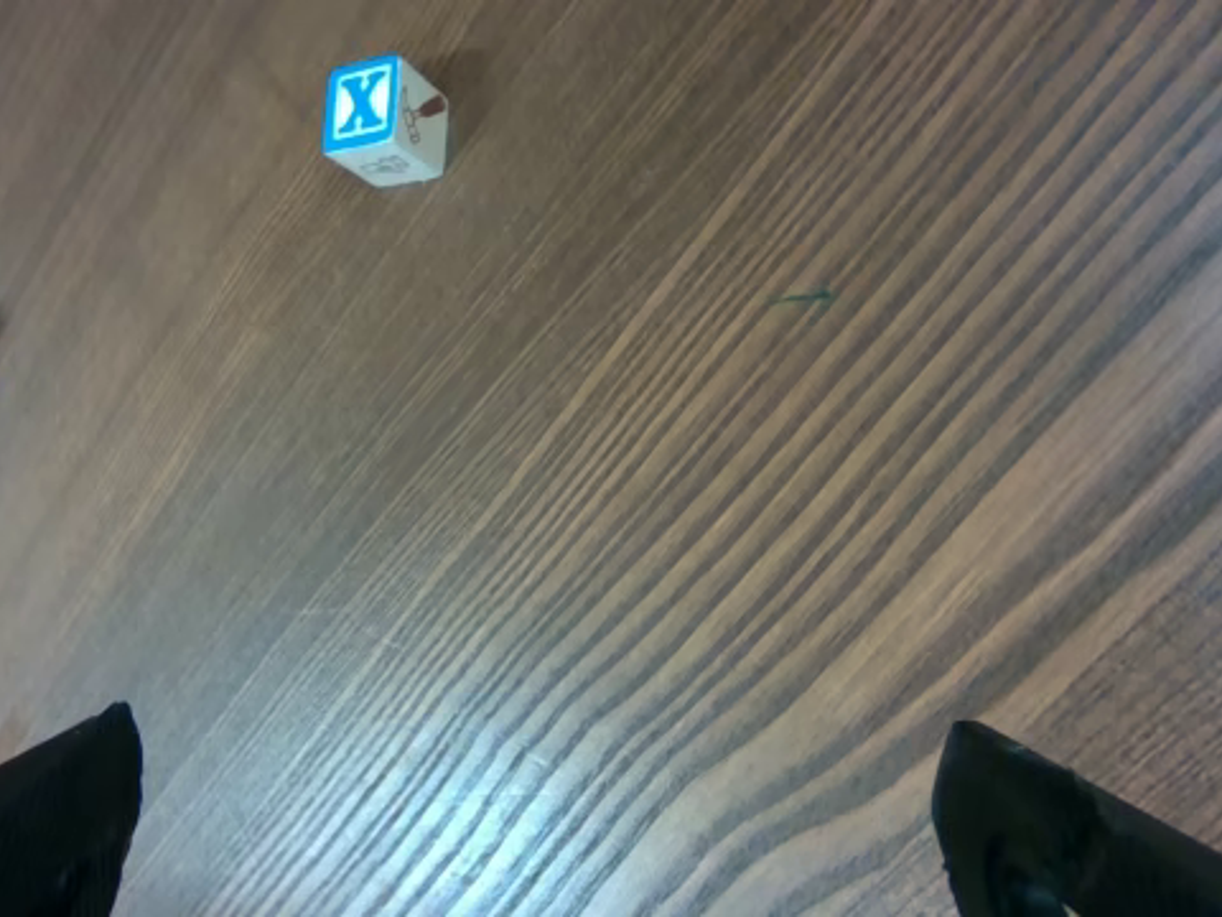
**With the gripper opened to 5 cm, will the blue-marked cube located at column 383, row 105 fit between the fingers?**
yes

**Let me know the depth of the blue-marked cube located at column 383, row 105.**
0.264 m

